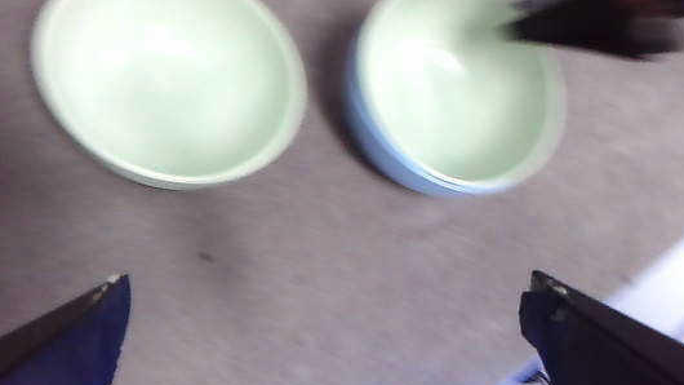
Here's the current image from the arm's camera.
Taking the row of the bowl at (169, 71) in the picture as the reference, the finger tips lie below it.
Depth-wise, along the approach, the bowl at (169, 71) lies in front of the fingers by 0.256 m.
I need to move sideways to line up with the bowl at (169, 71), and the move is 0.101 m to the left.
